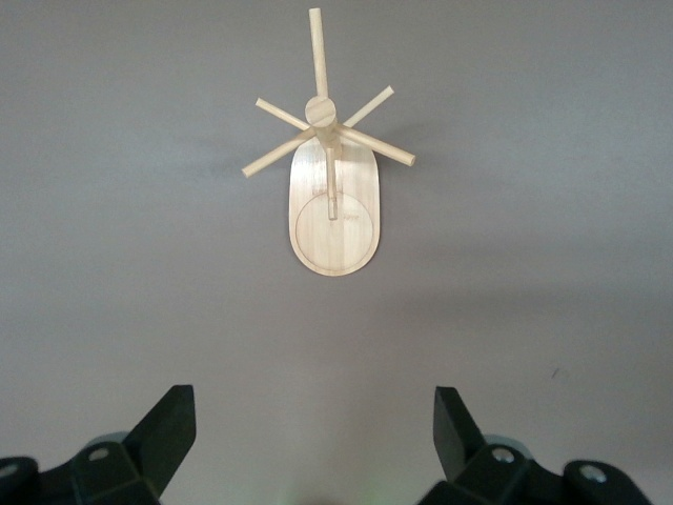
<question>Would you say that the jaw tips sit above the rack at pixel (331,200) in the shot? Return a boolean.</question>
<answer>false</answer>
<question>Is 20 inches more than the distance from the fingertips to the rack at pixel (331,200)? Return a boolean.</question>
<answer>true</answer>
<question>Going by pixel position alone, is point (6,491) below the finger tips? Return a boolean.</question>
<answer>true</answer>
